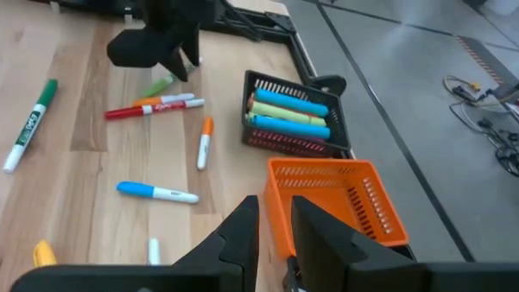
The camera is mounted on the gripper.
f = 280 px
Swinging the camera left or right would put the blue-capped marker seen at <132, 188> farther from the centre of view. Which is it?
right

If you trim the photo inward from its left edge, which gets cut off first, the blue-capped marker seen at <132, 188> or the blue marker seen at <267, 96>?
the blue-capped marker

